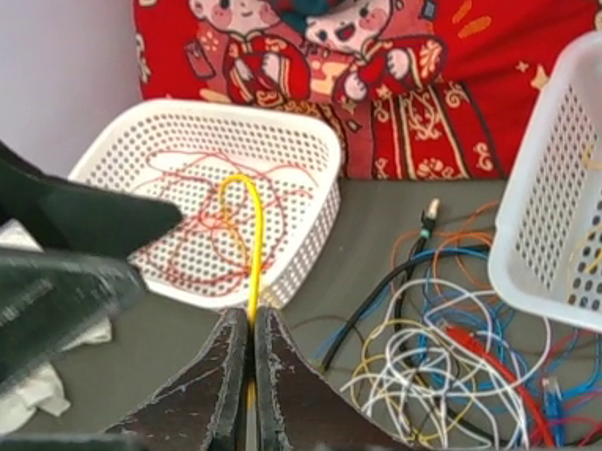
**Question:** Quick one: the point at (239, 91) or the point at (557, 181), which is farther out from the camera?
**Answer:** the point at (239, 91)

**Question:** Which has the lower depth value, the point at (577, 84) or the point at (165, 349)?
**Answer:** the point at (577, 84)

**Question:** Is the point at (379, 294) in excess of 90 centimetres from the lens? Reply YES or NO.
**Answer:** NO

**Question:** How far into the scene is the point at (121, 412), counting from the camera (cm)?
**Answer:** 64.8 centimetres

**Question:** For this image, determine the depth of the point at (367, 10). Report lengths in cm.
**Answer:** 61.2 centimetres

